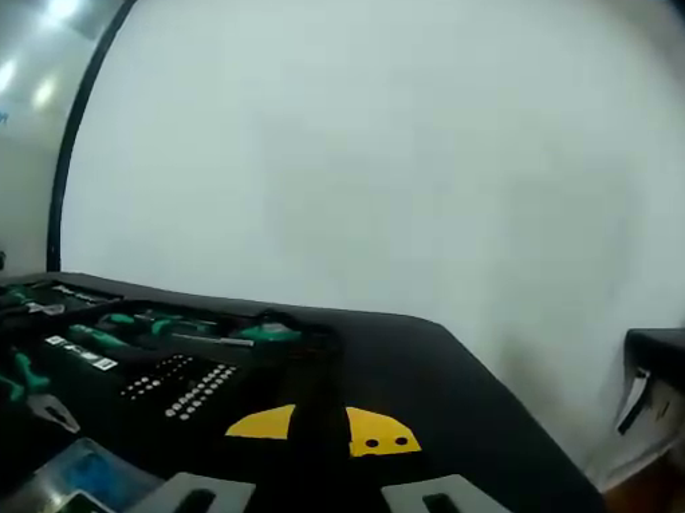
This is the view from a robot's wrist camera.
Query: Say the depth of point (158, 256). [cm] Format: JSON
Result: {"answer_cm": 60.6}
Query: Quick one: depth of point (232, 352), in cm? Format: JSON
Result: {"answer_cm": 21.5}
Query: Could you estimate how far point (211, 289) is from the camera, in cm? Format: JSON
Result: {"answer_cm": 59.6}
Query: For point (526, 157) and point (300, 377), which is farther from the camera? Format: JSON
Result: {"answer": "point (526, 157)"}
